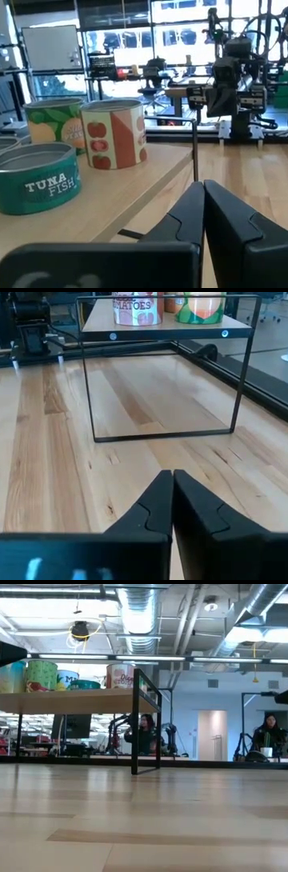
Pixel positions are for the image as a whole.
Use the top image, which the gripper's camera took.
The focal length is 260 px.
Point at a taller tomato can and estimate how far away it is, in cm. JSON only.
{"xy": [113, 133], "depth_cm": 23.6}
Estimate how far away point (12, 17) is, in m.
4.058
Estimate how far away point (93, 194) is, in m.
0.204
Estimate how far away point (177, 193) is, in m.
0.493
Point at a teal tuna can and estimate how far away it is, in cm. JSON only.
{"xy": [32, 180], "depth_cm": 17.3}
